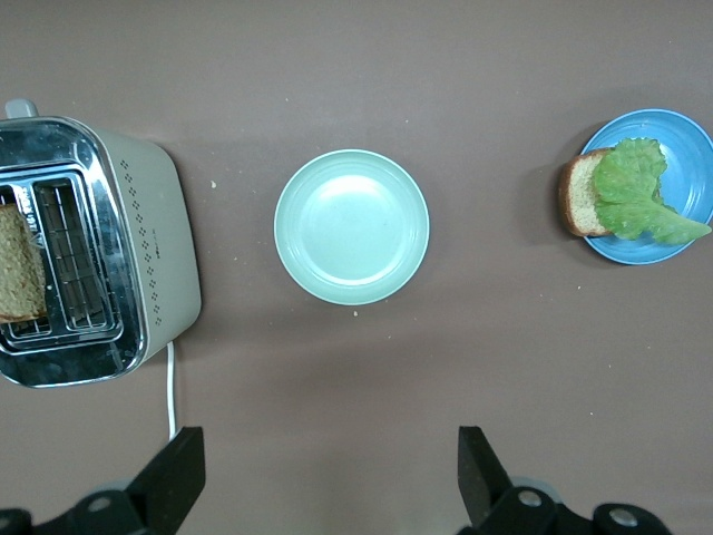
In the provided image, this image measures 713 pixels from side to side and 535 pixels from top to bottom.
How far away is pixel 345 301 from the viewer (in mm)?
575

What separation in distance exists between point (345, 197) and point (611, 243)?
1.185 ft

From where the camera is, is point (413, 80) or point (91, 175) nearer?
point (91, 175)

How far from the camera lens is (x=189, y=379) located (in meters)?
0.61

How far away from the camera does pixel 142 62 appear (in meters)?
0.54

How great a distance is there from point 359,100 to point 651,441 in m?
0.65

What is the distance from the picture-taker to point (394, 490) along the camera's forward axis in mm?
643

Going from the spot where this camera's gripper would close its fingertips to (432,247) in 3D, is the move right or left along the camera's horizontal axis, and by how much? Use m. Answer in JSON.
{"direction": "right", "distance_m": 0.109}

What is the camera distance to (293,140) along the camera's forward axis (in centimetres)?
55.6

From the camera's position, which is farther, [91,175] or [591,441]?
[591,441]

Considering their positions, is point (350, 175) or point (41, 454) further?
point (41, 454)

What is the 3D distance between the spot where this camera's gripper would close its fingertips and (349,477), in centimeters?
53.2

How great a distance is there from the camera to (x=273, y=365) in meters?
0.60

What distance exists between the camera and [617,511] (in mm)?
97

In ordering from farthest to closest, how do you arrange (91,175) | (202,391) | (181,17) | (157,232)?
(202,391) → (181,17) → (157,232) → (91,175)

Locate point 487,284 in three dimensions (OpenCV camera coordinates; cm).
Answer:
(17.6, 1.7, 59.5)

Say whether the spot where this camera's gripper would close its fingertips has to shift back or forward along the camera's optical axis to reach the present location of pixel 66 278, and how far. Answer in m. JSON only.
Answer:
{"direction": "forward", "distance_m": 0.241}

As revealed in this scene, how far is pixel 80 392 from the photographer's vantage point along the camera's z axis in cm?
60.4

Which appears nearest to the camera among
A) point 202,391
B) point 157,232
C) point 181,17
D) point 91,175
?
point 91,175

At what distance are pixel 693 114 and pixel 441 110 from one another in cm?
33.5

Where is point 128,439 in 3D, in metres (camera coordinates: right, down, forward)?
(-0.334, 0.241, 0.617)

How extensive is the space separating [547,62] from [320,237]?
0.37 metres

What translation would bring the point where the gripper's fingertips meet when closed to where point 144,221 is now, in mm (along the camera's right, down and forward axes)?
(-206, -113, 267)

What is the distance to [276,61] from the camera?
0.54 meters

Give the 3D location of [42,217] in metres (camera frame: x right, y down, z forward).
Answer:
(-0.289, -0.049, 0.390)

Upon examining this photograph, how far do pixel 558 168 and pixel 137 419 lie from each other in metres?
0.68

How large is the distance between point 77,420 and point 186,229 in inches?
12.98
